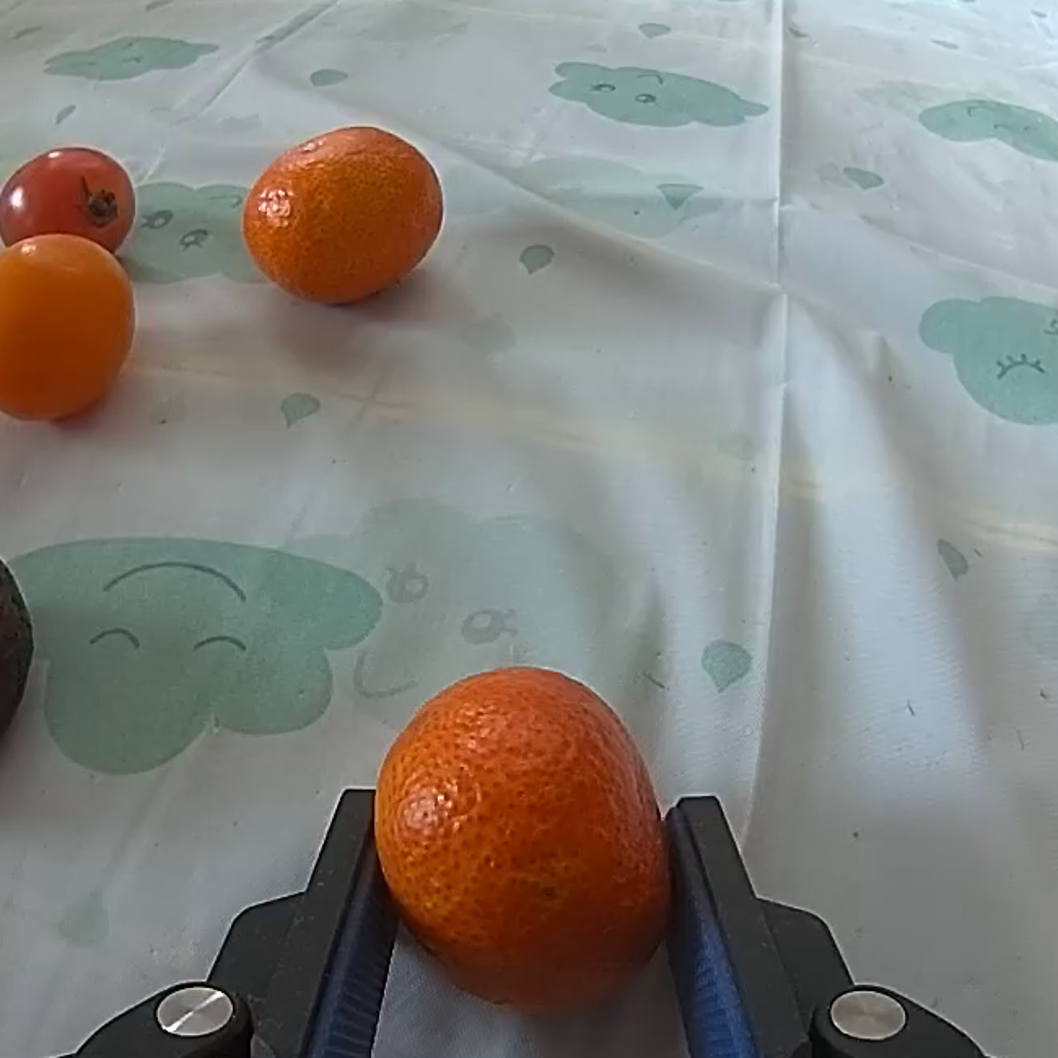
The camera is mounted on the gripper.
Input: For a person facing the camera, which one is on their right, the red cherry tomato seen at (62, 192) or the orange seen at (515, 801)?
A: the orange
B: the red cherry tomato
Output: B
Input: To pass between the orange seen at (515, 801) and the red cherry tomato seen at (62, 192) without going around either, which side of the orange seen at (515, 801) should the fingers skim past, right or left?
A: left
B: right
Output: A
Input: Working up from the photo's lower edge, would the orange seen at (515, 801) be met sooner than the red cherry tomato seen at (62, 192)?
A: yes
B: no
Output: A
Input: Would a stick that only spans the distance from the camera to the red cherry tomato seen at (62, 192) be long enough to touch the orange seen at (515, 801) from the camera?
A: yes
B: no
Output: A
